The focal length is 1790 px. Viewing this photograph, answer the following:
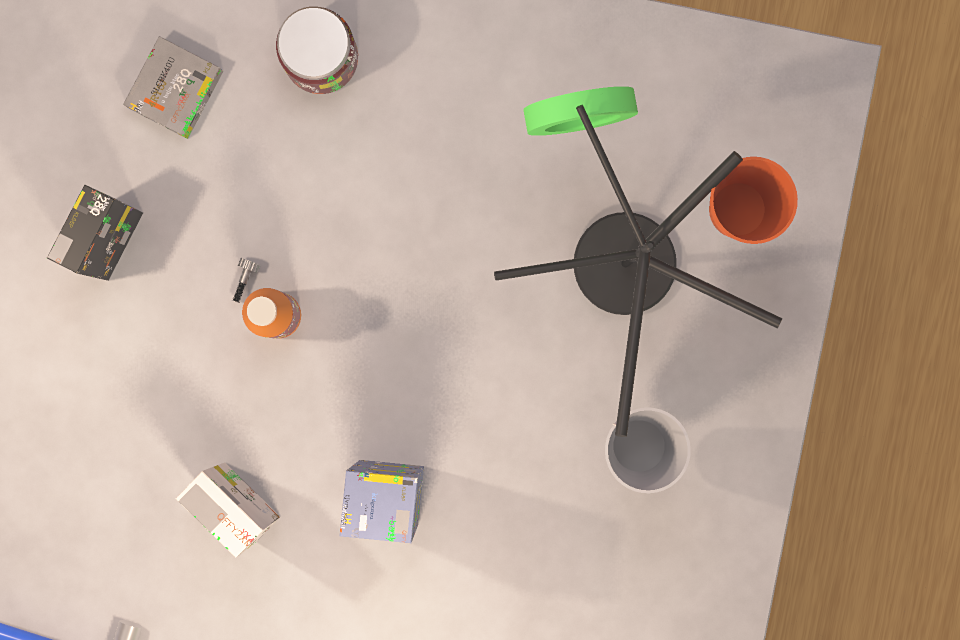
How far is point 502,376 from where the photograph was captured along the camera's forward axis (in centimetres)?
200.2

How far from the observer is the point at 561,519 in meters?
2.00

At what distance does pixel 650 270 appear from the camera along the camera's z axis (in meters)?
1.99

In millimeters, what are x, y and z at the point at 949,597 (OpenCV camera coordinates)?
(696, 411, 2654)

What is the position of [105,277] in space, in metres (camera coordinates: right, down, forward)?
(-0.414, -0.047, 1.981)

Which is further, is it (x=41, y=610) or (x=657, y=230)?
(x=41, y=610)

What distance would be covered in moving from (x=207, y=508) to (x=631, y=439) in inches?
17.80

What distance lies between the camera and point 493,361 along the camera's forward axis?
78.83 inches

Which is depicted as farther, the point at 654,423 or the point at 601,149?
the point at 654,423

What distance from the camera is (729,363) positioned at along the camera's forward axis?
200.2cm

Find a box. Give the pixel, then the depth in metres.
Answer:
(94,234), 1.846 metres

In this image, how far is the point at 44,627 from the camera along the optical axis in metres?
1.99

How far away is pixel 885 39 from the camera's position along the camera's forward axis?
2.68m

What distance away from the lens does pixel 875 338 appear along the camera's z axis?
266.4cm

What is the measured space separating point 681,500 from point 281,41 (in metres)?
0.67

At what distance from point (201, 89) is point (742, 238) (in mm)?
631

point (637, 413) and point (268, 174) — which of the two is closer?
point (637, 413)

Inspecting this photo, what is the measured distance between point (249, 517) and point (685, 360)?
52.0 centimetres
